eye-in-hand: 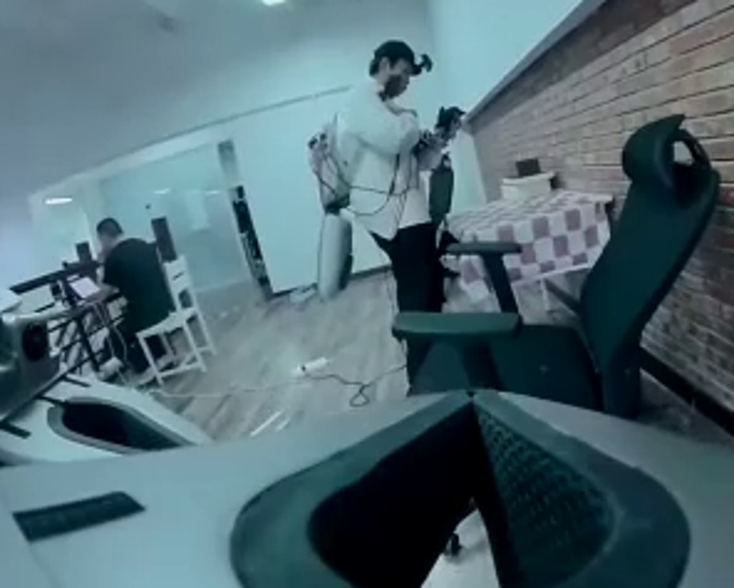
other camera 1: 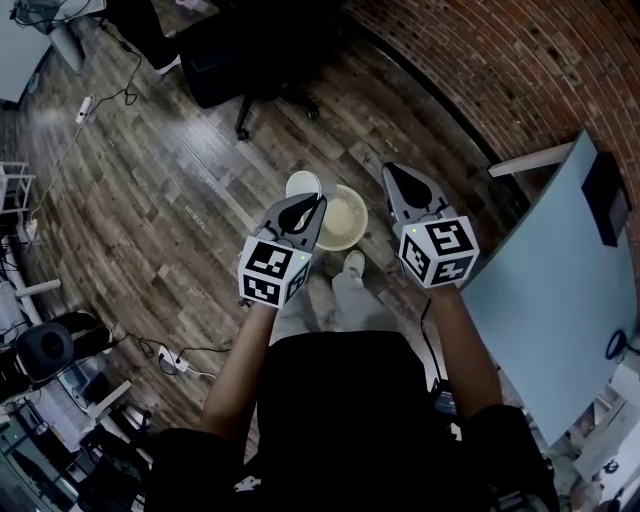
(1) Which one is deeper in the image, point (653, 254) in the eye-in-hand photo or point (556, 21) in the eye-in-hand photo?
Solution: Point (556, 21) in the eye-in-hand photo is further away.
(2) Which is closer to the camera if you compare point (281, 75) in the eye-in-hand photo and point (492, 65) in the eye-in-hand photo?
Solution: Point (492, 65) in the eye-in-hand photo is the nearer one.
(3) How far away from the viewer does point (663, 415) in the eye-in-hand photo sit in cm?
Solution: It's roughly 104 cm from the lens.
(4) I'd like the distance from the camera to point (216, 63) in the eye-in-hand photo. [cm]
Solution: It's roughly 367 cm from the lens.
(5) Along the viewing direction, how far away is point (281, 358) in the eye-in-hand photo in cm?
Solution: It's about 281 cm away.
